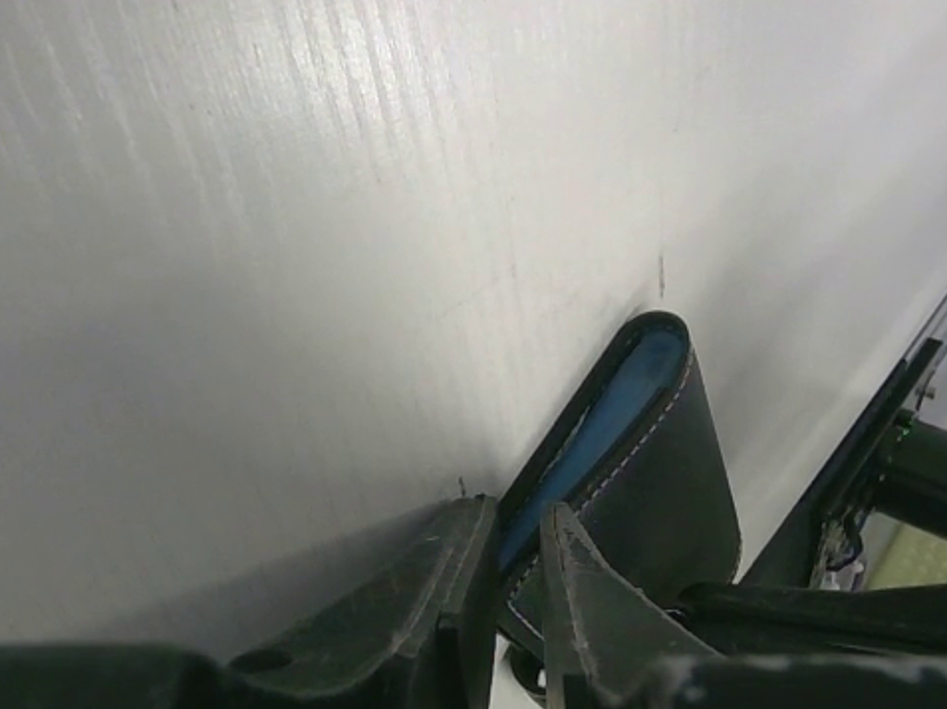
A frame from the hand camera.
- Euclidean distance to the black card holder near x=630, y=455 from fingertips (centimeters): 3.1
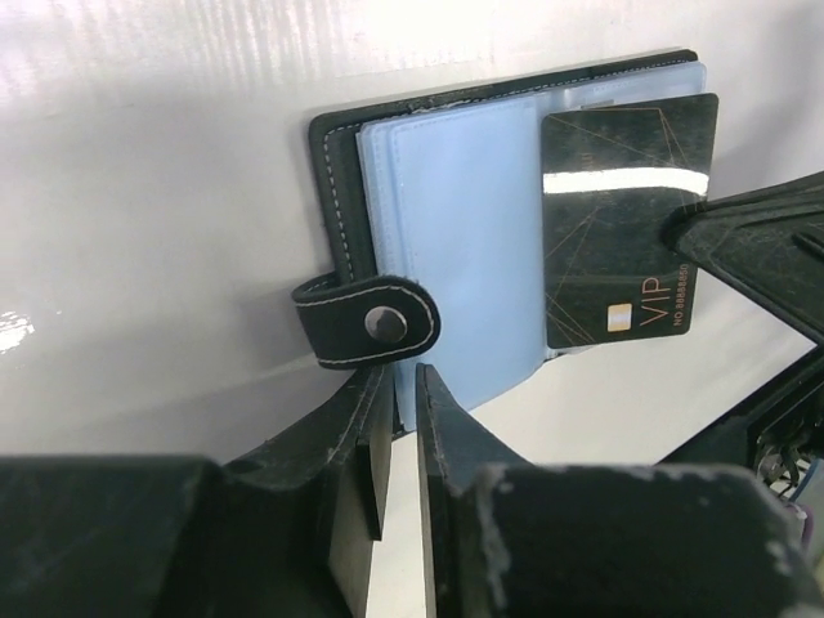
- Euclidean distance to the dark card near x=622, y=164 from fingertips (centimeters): 9.5
